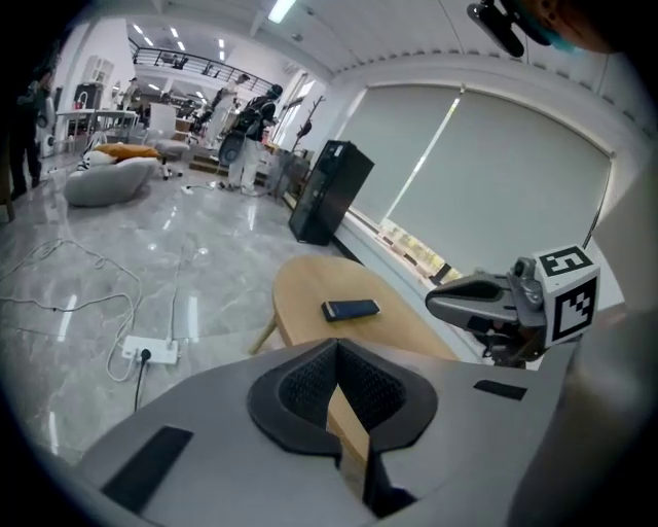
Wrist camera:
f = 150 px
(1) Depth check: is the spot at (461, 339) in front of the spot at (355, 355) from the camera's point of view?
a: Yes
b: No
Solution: b
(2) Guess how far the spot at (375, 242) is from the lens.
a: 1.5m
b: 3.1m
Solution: a
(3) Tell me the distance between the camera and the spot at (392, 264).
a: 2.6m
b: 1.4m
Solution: b
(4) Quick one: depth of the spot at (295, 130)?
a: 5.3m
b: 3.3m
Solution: b
